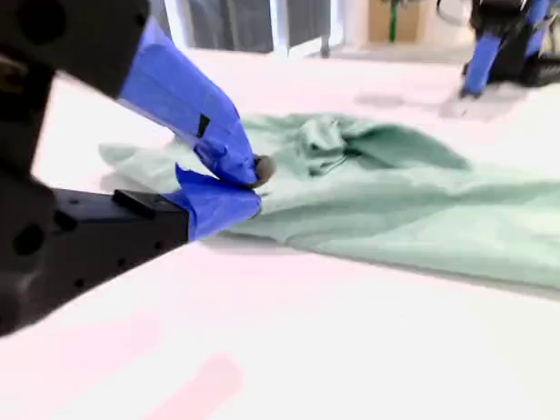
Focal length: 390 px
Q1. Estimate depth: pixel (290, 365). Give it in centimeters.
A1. 15.0 centimeters

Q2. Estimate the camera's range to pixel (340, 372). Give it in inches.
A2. 5.8 inches

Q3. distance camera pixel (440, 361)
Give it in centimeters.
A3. 14.8 centimeters

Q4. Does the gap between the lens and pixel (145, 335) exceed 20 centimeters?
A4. no

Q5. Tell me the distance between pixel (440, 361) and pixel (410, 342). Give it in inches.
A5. 0.5 inches

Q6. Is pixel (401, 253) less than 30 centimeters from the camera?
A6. yes

